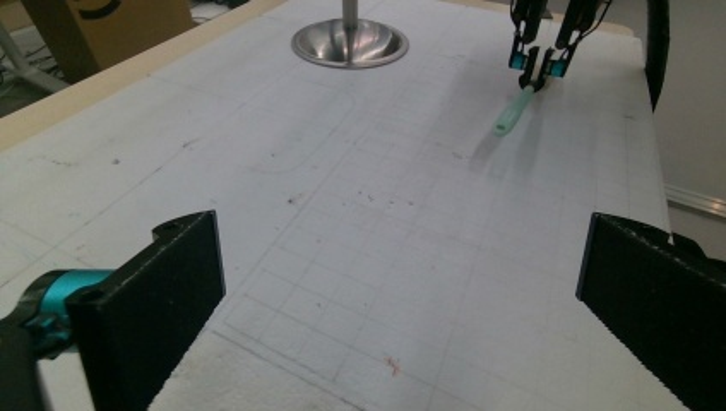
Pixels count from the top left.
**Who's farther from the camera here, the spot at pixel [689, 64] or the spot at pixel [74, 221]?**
The spot at pixel [689, 64].

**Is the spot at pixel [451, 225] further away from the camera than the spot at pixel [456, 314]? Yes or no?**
Yes.

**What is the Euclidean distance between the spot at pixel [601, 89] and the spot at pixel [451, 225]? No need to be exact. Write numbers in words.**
Two hundred eighty-six millimetres.

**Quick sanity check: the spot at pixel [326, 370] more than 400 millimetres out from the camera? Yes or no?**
No.

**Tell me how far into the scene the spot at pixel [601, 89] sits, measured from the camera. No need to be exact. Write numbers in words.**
Four hundred nine millimetres.

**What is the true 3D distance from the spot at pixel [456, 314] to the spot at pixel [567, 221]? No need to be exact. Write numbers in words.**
One hundred twenty millimetres.

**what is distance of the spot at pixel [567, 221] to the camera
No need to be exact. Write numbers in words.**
Two hundred seventy millimetres.

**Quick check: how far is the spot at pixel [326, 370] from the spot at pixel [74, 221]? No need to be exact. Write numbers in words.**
Two hundred seven millimetres.

